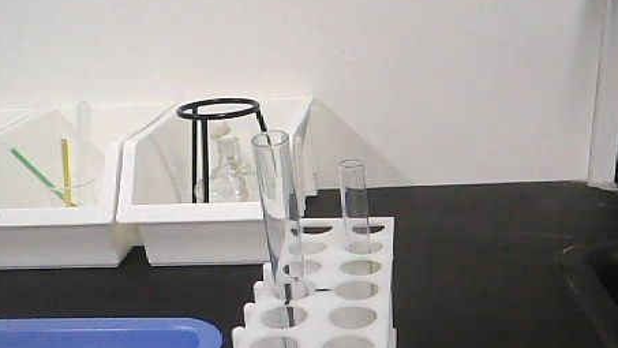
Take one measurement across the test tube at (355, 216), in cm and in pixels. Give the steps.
Real size ≈ 5.5 cm
Edge pixels: (350, 160), (359, 253)
Apparent size = √((359 − 350)² + (253 − 160)²) = 93 px
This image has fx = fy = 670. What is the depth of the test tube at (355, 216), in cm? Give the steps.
Distance = focal length × real size / apparent size = 670 × 5.5 / 93 = 39.6 cm
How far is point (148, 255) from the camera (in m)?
0.625
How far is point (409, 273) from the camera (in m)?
0.584
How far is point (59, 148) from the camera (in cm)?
77.9
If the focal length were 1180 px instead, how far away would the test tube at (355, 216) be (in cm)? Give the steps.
Distance = focal length × real size / apparent size = 1180 × 5.5 / 93 = 69.8 cm
